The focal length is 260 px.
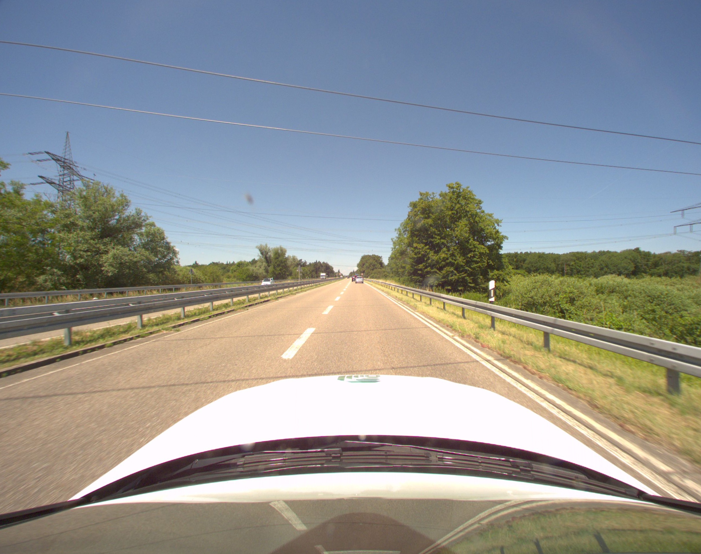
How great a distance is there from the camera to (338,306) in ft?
43.5

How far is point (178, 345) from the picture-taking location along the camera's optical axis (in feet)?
19.9

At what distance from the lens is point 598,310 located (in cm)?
1446

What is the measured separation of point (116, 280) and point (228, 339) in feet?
116

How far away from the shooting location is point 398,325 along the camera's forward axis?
8.02 m

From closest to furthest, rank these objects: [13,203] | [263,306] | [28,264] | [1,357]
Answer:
1. [1,357]
2. [263,306]
3. [13,203]
4. [28,264]

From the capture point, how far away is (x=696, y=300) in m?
16.4

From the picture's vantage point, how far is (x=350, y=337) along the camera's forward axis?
6530 millimetres

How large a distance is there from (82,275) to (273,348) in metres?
34.9

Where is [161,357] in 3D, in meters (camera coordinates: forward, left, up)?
(5.00, 3.69, -1.54)

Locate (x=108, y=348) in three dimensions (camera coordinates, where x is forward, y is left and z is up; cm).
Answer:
(595, 560, -164)

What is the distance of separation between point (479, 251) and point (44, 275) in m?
38.4

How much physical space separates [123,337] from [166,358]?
2.66 meters

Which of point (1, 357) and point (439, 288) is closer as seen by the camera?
point (1, 357)

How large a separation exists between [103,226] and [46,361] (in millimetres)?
34344

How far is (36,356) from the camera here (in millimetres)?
5077

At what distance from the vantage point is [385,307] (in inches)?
488

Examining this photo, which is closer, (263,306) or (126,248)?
(263,306)

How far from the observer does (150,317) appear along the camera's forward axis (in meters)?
10.9

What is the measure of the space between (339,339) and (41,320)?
241 inches

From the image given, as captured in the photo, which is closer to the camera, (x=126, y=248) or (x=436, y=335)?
(x=436, y=335)

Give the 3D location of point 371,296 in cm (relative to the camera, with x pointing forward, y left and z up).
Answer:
(1986, -124, -153)

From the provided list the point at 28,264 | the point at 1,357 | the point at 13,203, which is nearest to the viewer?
the point at 1,357
